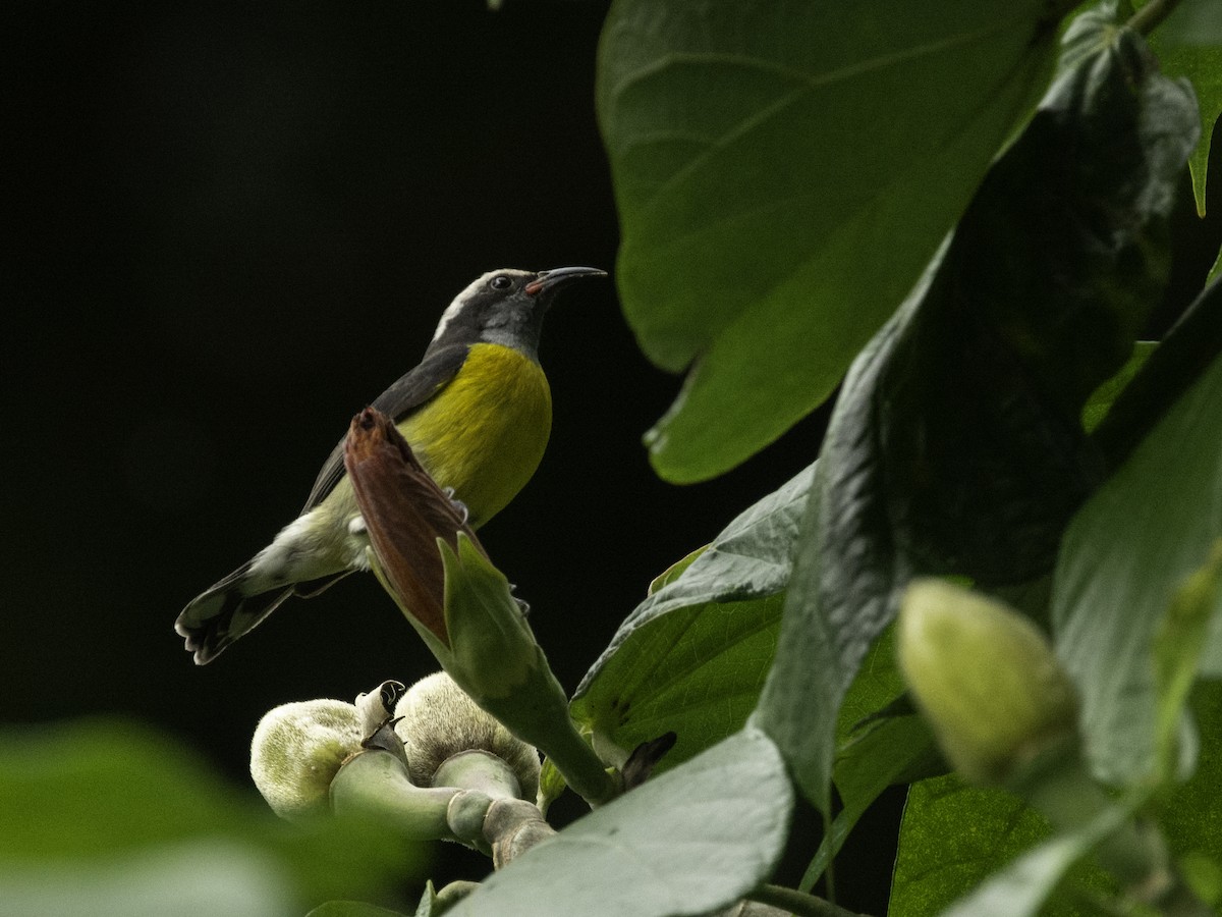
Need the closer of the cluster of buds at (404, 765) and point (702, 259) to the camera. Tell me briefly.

Point (702, 259), by the look of it.

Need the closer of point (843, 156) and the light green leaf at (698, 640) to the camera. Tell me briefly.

Point (843, 156), by the look of it.

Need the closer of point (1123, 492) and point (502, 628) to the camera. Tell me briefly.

Point (1123, 492), by the look of it.

